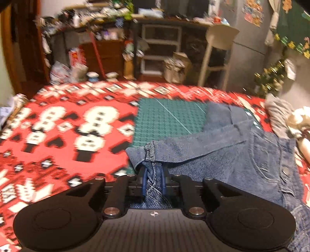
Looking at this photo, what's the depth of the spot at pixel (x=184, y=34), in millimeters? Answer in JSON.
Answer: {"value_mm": 1346}
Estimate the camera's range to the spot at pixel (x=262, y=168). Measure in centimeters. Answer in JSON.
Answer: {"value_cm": 18.4}
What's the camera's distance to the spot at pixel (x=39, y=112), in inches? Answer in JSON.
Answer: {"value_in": 10.6}
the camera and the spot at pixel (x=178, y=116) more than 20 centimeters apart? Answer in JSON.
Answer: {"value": true}
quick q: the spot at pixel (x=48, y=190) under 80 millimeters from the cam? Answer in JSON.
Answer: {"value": false}
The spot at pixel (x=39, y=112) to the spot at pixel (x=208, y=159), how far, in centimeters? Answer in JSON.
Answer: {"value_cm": 37.8}
